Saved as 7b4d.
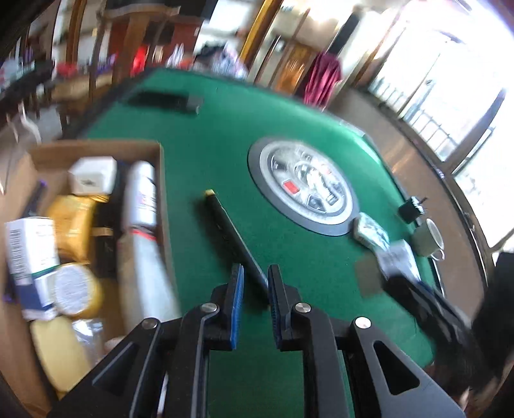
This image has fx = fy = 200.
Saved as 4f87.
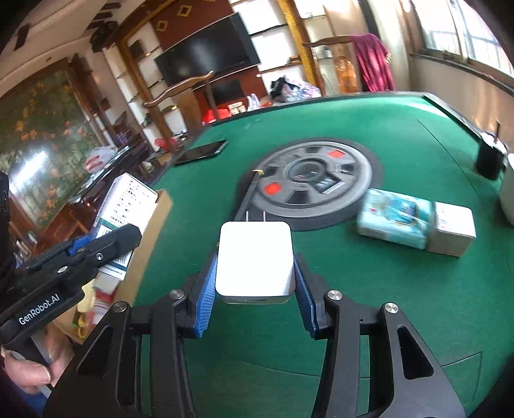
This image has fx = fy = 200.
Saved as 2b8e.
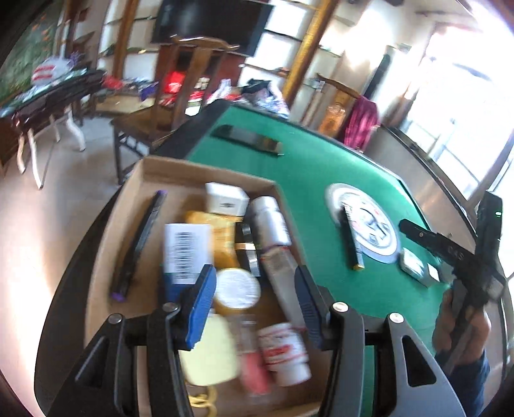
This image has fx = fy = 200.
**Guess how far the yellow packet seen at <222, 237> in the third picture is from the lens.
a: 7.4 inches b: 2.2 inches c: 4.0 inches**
a

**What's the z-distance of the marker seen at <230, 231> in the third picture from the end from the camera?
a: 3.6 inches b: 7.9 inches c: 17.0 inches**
b

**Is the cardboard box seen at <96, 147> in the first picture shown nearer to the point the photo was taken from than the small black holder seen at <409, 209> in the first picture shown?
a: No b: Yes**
b

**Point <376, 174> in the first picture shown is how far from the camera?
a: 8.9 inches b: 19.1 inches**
b

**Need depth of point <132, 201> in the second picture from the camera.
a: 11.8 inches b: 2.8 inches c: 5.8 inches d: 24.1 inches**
c

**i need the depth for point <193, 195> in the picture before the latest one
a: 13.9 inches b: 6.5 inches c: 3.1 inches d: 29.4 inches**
a

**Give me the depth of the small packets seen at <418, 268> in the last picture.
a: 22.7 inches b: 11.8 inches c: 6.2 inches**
b

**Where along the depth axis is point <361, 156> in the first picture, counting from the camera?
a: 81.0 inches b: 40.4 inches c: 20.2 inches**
c

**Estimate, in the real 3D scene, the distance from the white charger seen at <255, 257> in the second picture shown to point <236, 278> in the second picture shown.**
0.6 inches

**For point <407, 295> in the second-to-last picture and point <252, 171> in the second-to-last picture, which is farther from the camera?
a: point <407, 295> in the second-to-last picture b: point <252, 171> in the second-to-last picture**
b

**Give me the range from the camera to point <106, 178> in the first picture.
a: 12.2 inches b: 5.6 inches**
b

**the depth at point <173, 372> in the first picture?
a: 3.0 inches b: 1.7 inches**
b

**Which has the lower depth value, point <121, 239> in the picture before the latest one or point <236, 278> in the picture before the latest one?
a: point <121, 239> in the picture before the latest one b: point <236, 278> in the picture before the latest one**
b

